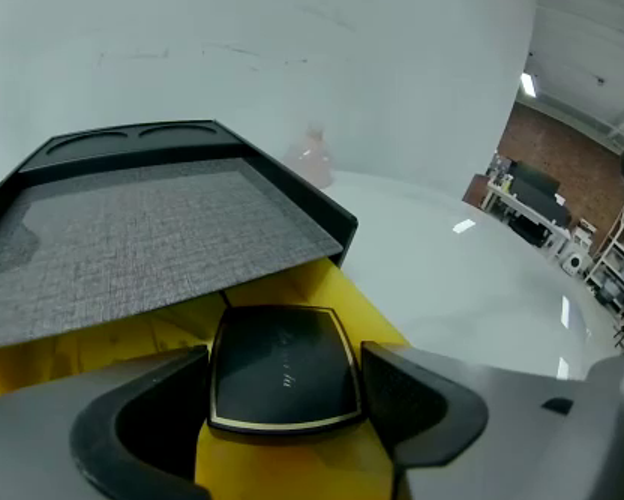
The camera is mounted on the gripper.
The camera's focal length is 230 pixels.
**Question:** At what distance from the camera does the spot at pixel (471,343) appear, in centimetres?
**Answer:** 17.7 cm

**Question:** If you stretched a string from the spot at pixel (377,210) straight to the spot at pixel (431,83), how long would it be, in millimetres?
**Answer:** 491 mm

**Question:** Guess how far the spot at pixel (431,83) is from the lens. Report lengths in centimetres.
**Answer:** 49.9 cm

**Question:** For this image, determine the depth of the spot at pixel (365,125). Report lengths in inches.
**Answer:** 18.2 in

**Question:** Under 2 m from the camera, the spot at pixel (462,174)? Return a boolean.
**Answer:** True

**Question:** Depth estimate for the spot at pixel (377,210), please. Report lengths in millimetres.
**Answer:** 329 mm

